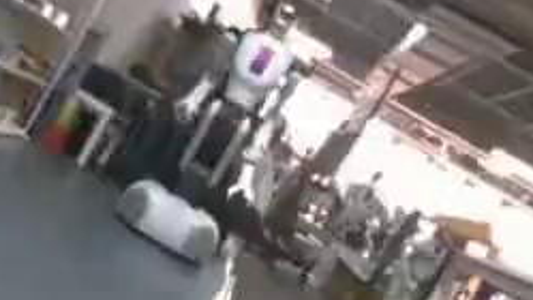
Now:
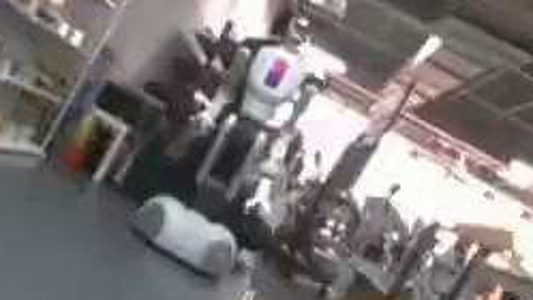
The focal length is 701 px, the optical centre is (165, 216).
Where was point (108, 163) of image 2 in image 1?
[91, 147]
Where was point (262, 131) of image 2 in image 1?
[246, 118]
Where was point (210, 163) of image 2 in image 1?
[194, 149]
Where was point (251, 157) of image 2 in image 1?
[235, 143]
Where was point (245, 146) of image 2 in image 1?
[229, 133]
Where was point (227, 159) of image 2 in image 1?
[211, 145]
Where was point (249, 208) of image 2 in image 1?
[232, 195]
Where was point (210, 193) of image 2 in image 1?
[194, 179]
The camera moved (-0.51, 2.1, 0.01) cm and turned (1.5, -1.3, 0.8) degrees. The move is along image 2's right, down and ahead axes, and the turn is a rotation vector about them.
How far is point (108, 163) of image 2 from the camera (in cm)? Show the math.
Same point in image 1: (91, 147)
Lens distortion: small
Without the rotation = (91, 147) rotated by (-1.5, 1.3, -0.8) degrees = (106, 167)
Shift in y = 167 - 163 = 4 px, too small to triangulate
Depth by eye ≈ 564.6 cm
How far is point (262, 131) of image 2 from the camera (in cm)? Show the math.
Same point in image 1: (246, 118)
Lens distortion: small
Without the rotation = (246, 118) rotated by (-1.5, 1.3, -0.8) degrees = (261, 135)
Shift in y = 135 - 131 = 4 px, too small to triangulate
Depth by eye ≈ 463.8 cm
